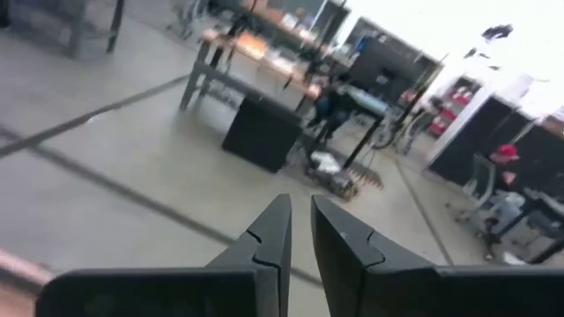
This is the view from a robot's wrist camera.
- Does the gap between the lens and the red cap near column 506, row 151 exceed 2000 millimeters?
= yep
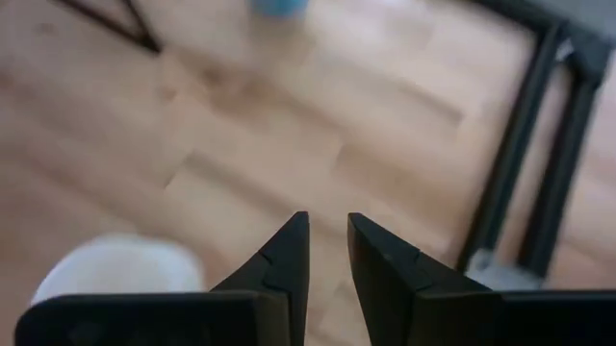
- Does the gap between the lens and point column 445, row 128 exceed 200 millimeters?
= yep
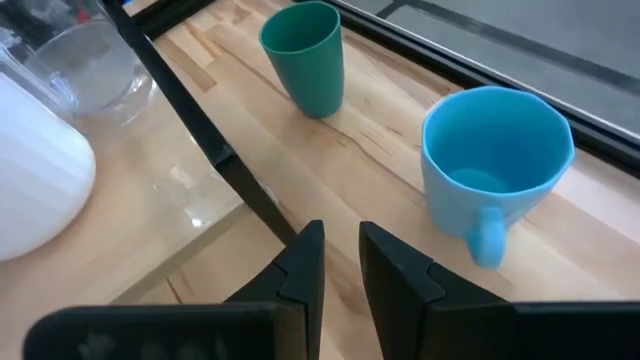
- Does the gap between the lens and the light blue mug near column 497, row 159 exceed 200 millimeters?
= yep
